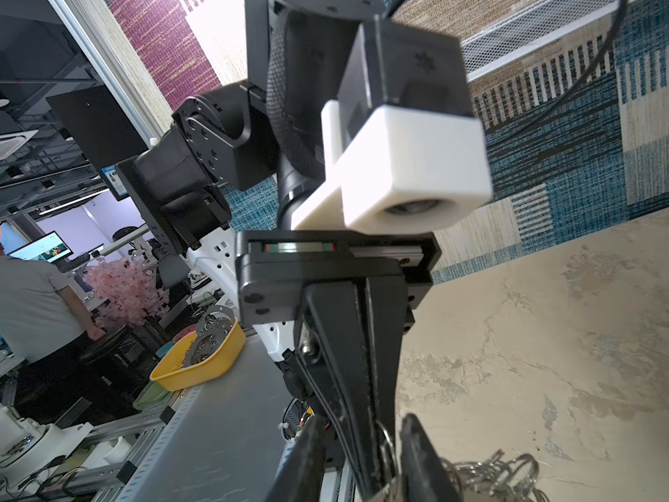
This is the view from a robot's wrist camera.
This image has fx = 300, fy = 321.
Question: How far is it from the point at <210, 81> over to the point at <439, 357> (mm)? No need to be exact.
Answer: About 670 mm, straight-line.

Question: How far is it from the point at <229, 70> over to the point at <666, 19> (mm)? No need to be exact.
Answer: About 770 mm, straight-line.

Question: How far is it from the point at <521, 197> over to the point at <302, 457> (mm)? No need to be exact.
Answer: About 687 mm, straight-line.

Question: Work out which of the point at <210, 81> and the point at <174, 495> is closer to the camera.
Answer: The point at <174, 495> is nearer the lens.

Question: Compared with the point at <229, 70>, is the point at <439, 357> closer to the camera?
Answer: yep

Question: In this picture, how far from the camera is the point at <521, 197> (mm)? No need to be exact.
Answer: 603 mm.

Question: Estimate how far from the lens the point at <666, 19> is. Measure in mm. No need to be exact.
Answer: Its depth is about 438 mm.

